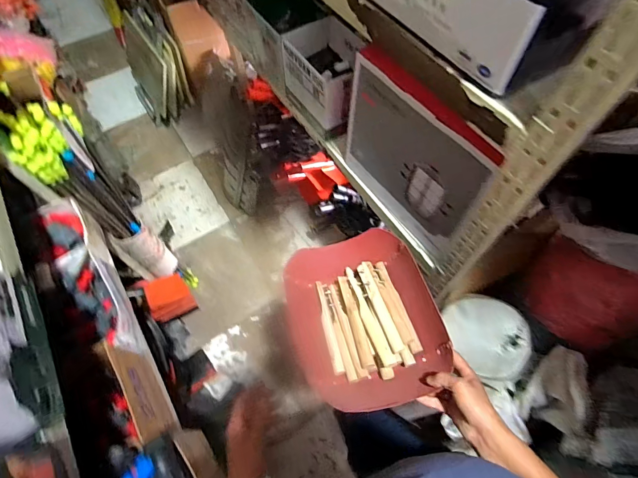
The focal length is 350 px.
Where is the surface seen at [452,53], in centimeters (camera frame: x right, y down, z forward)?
(17.6, -24.5, 46.5)

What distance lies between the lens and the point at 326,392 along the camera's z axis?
0.583 metres

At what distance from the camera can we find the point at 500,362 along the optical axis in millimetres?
775

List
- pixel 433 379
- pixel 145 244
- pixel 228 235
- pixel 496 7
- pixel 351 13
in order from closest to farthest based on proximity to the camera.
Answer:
pixel 496 7 < pixel 433 379 < pixel 351 13 < pixel 145 244 < pixel 228 235

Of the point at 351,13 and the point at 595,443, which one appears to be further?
the point at 595,443

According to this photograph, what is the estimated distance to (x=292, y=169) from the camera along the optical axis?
1.462 meters

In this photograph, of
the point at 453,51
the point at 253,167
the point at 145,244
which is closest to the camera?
the point at 453,51

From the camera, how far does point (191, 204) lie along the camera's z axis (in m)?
1.932

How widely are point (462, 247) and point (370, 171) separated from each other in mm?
297

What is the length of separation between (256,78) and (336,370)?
1.062 meters

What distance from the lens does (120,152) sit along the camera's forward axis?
2.085 m

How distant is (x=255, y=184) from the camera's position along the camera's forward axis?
5.640 feet

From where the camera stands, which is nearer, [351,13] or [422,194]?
[351,13]

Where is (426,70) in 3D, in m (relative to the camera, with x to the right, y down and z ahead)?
(0.163, -0.255, 0.534)

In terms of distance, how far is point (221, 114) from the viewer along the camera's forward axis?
194.8 cm

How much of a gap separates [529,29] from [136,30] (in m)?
2.245

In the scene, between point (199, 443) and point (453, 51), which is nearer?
point (453, 51)

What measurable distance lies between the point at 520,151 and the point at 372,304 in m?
0.333

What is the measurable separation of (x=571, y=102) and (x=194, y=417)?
150.2cm

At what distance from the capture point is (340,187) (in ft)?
4.924

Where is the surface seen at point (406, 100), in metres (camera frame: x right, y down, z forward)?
(0.158, -0.248, 0.633)

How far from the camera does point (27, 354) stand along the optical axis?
0.444 m

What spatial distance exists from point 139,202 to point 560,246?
1891 mm
